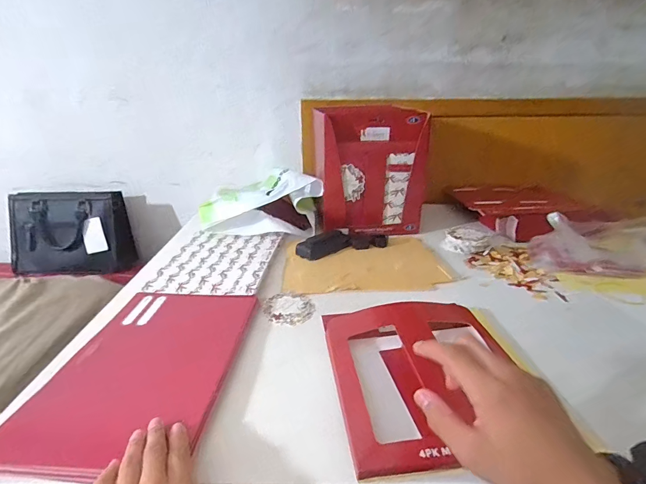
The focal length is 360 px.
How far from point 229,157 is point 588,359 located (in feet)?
2.789

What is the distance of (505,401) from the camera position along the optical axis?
0.231 m

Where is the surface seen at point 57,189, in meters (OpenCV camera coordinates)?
(-0.683, -0.135, 0.936)

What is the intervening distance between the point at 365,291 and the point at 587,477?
0.355m

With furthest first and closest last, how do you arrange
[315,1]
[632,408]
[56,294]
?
[315,1] → [56,294] → [632,408]

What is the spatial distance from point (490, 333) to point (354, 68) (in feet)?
2.324

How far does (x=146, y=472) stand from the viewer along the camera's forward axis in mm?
263

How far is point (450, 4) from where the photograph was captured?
82.9cm

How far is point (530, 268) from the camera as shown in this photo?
0.611 metres

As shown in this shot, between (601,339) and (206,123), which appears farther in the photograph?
(206,123)

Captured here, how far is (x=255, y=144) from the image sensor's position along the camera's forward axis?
94.8 cm

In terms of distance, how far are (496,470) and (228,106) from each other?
0.918 meters

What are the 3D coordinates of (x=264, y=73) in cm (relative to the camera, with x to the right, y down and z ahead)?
(-14.4, -41.4, 89.4)

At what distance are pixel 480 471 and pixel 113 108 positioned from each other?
1093mm

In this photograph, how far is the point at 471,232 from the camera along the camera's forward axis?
0.658 m

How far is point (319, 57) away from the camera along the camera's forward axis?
86.4 centimetres

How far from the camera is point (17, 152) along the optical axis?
102.8 cm

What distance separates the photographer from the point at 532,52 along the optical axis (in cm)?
96.9

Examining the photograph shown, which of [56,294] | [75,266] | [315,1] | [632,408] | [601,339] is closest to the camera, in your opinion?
[632,408]

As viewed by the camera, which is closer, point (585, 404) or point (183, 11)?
point (585, 404)

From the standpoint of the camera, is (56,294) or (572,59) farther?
(572,59)

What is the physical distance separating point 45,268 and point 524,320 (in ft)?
3.460

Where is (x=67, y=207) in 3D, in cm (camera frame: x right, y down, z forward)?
(-62.2, -8.4, 88.8)
